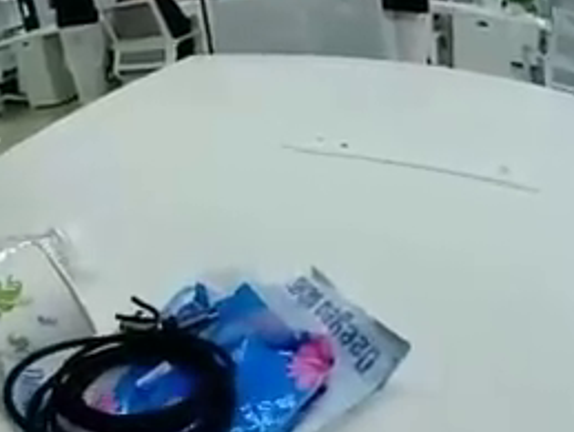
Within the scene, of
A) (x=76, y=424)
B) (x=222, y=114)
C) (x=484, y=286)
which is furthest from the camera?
(x=222, y=114)

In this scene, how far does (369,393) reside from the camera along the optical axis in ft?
0.757

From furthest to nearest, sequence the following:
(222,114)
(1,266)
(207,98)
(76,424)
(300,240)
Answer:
(207,98), (222,114), (300,240), (1,266), (76,424)

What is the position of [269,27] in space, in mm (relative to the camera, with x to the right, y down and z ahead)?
(-18, -488, 1154)

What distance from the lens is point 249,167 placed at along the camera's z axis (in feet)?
1.664

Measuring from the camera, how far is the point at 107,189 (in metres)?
0.479

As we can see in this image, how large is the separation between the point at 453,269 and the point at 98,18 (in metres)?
3.505

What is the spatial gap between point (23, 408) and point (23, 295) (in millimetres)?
66

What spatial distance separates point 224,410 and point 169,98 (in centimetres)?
68.7

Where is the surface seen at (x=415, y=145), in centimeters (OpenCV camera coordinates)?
(16.1, -8.9, 55.8)

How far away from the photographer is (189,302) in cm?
27.5

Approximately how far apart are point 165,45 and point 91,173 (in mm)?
2590

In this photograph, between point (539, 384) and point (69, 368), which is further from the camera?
point (539, 384)

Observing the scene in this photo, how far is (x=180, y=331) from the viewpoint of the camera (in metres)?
0.242

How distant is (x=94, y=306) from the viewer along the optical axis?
306mm

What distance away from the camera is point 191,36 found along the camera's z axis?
10.154 ft

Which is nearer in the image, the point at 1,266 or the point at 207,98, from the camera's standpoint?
the point at 1,266

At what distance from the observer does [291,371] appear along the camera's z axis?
23.5cm

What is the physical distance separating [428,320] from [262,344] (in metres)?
0.118

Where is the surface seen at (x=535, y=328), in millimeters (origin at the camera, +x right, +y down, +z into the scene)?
(178, 66, 287)

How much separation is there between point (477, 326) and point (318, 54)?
98.8 centimetres

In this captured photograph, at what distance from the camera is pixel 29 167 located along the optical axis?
56.4 centimetres

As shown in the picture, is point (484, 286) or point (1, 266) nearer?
point (1, 266)
